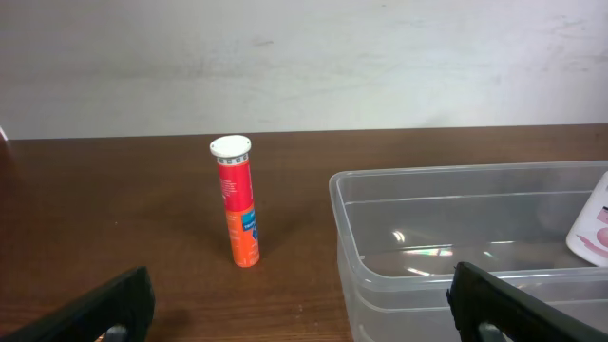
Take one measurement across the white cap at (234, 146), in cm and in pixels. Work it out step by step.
Physical size: about 3.4 cm
Endpoints: (210, 146), (250, 146)
Size in pixels = 250 - 210 = 40 px
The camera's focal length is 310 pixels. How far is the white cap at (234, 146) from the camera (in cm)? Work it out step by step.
Distance = focal length * physical size / size in pixels = 310 * 3.4 / 40 = 26.4 cm
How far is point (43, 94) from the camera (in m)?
0.571
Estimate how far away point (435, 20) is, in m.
0.548
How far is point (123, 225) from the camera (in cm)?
38.1
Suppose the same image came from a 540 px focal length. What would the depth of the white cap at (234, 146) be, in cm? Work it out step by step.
Distance = focal length * physical size / size in pixels = 540 * 3.4 / 40 = 45.9 cm
